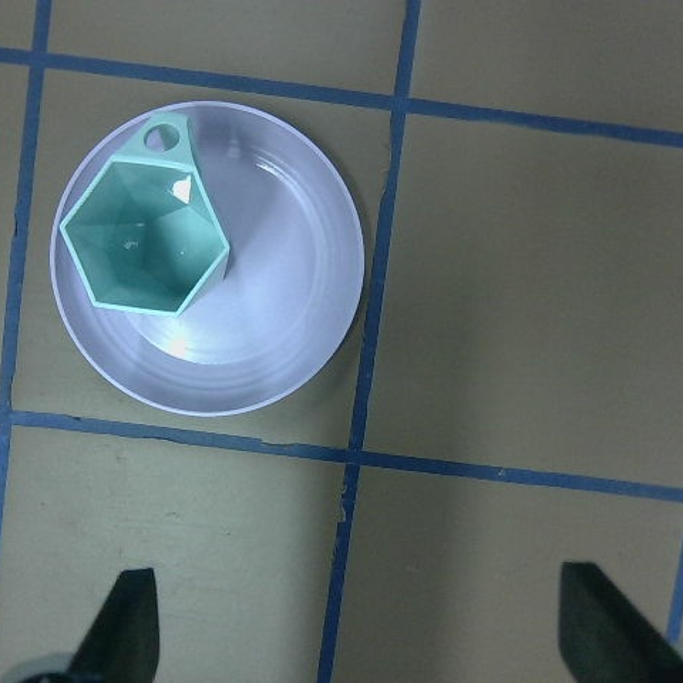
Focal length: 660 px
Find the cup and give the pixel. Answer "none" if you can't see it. (x=144, y=235)
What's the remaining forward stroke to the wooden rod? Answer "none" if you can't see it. none
